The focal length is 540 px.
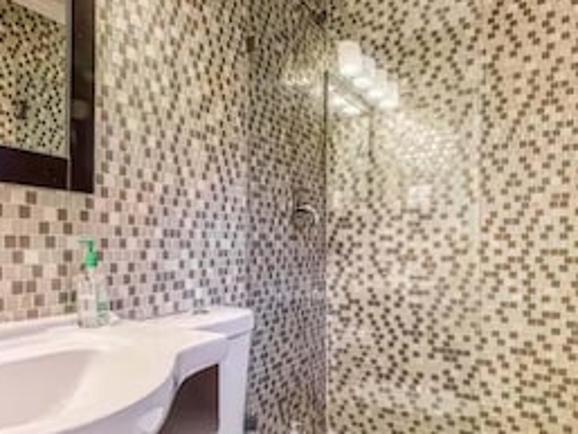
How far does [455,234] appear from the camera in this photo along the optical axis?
7.02ft

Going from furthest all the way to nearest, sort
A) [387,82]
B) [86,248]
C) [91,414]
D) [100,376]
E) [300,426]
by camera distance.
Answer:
[387,82] > [300,426] > [86,248] > [100,376] > [91,414]

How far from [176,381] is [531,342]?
1615 millimetres

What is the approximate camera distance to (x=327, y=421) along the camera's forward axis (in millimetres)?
2017

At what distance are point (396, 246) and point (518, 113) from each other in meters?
0.63

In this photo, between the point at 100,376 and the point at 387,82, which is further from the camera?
the point at 387,82

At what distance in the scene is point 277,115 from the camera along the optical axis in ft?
5.89

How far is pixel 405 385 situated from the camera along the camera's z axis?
6.85ft

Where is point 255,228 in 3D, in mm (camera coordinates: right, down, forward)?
(-124, 41, 1677)

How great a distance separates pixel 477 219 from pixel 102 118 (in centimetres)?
148

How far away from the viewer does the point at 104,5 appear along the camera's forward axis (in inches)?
45.3

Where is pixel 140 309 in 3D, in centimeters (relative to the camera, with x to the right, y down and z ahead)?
(-37, 22, 125)

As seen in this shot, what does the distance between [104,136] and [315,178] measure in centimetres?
99

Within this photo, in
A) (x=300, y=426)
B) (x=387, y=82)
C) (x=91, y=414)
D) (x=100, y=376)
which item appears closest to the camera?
(x=91, y=414)

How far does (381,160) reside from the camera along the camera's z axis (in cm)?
220

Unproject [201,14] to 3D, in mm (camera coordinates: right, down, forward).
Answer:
(-234, -498, 1355)

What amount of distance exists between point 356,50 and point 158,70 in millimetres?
999

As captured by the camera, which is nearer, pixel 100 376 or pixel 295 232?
pixel 100 376

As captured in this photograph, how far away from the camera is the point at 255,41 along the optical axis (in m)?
1.56

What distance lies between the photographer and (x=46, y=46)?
1.04 metres

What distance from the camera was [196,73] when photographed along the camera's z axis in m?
1.40

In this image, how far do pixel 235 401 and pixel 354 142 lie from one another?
3.83 feet
